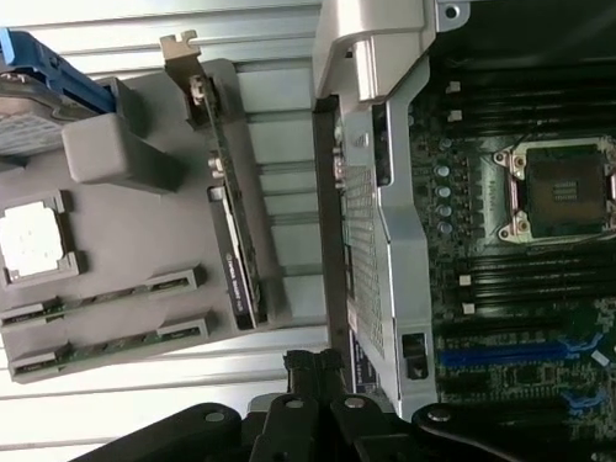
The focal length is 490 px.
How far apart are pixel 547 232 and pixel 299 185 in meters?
0.186

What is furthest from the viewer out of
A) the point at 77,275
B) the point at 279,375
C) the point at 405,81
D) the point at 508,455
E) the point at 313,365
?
the point at 279,375

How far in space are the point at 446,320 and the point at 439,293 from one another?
2.1 centimetres

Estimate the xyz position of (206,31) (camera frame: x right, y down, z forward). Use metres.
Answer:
(-0.078, -0.153, 0.364)

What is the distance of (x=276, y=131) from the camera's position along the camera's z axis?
369mm

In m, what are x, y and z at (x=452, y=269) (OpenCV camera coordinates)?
(0.105, 0.028, 0.357)

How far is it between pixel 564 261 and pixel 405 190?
206 mm

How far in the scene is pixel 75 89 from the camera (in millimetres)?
265

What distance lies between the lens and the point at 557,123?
1.176 ft

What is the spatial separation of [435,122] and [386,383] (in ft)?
0.656

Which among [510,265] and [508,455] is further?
[510,265]

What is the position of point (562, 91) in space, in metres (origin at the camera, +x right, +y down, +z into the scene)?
(0.186, -0.102, 0.357)

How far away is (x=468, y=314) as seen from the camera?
360 millimetres

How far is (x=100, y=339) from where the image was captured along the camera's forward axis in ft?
1.184

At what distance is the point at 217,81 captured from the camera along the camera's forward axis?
1.069ft

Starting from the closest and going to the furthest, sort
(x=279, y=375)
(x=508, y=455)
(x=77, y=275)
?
(x=508, y=455)
(x=77, y=275)
(x=279, y=375)

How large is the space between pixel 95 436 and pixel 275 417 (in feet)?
1.098

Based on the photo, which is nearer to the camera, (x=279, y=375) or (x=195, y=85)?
(x=195, y=85)

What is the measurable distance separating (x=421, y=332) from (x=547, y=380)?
21.6 cm

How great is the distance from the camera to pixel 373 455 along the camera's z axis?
8.7 centimetres

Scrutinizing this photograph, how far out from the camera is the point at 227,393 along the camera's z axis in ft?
1.223

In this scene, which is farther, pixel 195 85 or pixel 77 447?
pixel 77 447

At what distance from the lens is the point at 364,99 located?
0.703 feet
